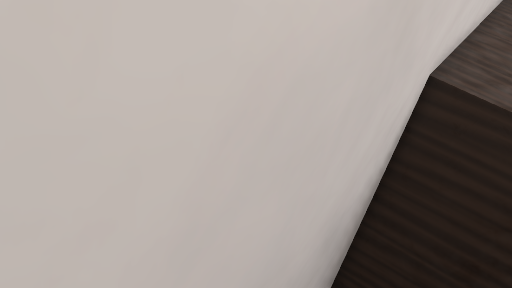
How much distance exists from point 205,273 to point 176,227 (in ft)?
0.314

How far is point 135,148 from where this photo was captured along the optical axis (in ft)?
0.682

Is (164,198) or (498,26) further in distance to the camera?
(498,26)

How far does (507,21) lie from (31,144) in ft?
3.934

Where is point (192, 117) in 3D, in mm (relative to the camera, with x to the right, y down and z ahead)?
(-31, -13, 235)

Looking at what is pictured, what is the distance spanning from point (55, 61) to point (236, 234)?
25.3 centimetres

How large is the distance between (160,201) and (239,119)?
0.219 ft

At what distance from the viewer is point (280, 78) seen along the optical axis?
0.987 feet

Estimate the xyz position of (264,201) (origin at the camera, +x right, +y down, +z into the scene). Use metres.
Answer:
(0.007, 0.047, 0.397)

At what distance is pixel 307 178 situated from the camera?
47.7 centimetres

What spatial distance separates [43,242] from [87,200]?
0.89 inches

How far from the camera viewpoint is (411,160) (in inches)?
35.75

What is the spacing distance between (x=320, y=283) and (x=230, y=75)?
80.8cm

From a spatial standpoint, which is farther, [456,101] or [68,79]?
[456,101]

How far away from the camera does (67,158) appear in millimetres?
176

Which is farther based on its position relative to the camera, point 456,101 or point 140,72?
point 456,101

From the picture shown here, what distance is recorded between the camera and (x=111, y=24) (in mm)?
161

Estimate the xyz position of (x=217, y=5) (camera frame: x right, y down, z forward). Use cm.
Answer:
(-1.6, -5.9, 20.7)

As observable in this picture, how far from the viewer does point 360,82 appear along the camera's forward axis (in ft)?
1.530

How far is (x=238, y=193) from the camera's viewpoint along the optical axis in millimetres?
338

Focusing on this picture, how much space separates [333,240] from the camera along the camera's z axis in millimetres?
833

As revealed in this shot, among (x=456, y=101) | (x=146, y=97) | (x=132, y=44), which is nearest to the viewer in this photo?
(x=132, y=44)

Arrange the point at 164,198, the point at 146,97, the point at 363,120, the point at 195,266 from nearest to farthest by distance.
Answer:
1. the point at 146,97
2. the point at 164,198
3. the point at 195,266
4. the point at 363,120
